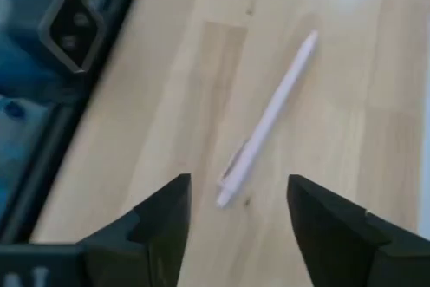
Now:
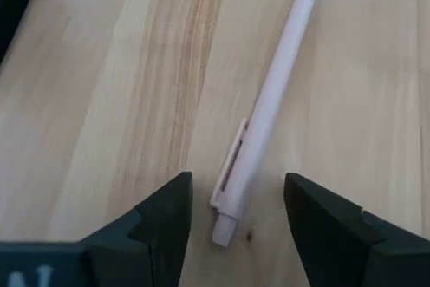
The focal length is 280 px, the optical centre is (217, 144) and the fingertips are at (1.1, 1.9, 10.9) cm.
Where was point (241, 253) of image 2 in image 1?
[240, 214]
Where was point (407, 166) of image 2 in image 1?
[350, 170]
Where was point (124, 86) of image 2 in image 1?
[176, 105]
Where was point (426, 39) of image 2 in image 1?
[375, 86]
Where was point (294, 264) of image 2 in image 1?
[278, 223]
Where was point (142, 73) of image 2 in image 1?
[188, 98]
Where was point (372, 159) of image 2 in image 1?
[328, 164]
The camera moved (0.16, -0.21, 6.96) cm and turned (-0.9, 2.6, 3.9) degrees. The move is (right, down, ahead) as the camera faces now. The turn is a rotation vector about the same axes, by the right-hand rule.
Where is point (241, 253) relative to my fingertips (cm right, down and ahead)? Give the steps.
Same point in image 1: (240, 214)
Lens distortion: small
Without the rotation = (240, 214) rotated by (0.9, -2.6, -3.9) degrees = (232, 208)
Shift in y = 208 - 253 = -45 px
Pixels from centre = 208 - 144 = 64 px
Depth = (focal length × move down - pixels from centre × move ahead) / shift = (280 × (-0.21) - 64 × 6.96) / (-45) = (-58.8 - 445.44) / (-45) = -504.24 / (-45) = 11.2 cm
Right of the camera = (x - centre x) × depth / focal length = (241 - 217) × 11.2 / 280 = 1.0 cm
Down from the camera = (y - centre y) × depth / focal length = (253 - 144) × 11.2 / 280 = 4.4 cm
Offset = (right, down, depth) - fingertips = (1.0, 4.4, 11.2) - (1.1, 1.9, 10.9) = (-0.1, 2.5, 0.3) cm
Would the fingertips close on that exact spot? no
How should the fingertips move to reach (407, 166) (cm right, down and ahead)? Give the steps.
Same point in image 1: (350, 170)
Lens distortion: small
Without the rotation = (350, 170) rotated by (0.9, -2.6, -3.9) degrees = (336, 157)
Shift in x = 336 - 407 = -71 px
Pixels from centre = 336 - 217 = 119 px
Depth = (focal length × move right - pixels from centre × move ahead) / shift = (280 × 0.16 - 119 × 6.96) / (-71) = (44.8 - 828.24) / (-71) = -783.44 / (-71) = 11.0 cm
Right of the camera = (x - centre x) × depth / focal length = (407 - 217) × 11.0 / 280 = 7.5 cm
Down from the camera = (y - centre y) × depth / focal length = (166 - 144) × 11.0 / 280 = 0.9 cm
Offset = (right, down, depth) - fingertips = (7.5, 0.9, 11.0) - (1.1, 1.9, 10.9) = (6.4, -1.0, 0.1) cm
Would the fingertips close on that exact spot? no
